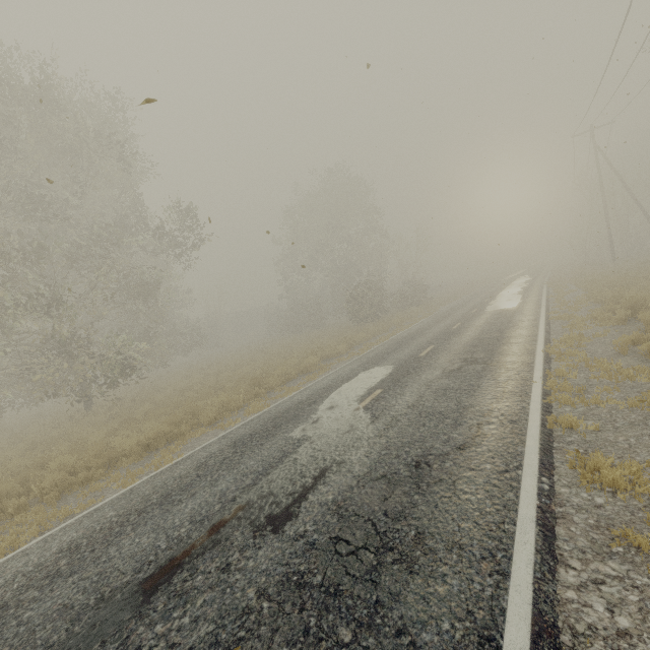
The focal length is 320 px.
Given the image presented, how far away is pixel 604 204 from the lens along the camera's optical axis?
92.5ft

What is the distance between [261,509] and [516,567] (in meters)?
3.21

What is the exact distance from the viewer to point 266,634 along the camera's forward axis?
9.37 ft

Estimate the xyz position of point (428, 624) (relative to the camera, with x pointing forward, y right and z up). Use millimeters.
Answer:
(2666, 846, -2454)

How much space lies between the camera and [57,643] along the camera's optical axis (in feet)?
10.7

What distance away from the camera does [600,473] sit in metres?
4.09

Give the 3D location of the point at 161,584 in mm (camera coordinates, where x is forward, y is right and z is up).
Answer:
(3707, -1859, -2960)

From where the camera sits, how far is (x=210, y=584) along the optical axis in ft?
11.6

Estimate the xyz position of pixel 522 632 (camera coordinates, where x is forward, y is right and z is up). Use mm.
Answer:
(2482, 1509, -2347)

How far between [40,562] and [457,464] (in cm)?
637

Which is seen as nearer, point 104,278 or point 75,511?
point 75,511

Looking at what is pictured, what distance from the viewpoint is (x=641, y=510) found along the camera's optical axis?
3.47 meters

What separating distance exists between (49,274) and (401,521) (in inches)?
869

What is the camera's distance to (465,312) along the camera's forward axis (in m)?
20.6

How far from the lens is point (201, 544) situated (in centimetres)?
423

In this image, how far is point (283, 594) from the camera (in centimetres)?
321

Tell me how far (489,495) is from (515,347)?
24.2 feet

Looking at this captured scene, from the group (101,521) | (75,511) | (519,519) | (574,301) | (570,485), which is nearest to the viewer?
(519,519)

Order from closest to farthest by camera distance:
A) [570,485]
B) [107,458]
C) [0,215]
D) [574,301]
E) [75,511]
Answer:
[570,485]
[75,511]
[107,458]
[0,215]
[574,301]

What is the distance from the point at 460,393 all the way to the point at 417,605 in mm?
5150

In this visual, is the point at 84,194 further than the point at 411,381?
Yes

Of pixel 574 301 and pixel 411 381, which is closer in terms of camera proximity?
pixel 411 381

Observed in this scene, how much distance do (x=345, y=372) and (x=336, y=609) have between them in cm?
956
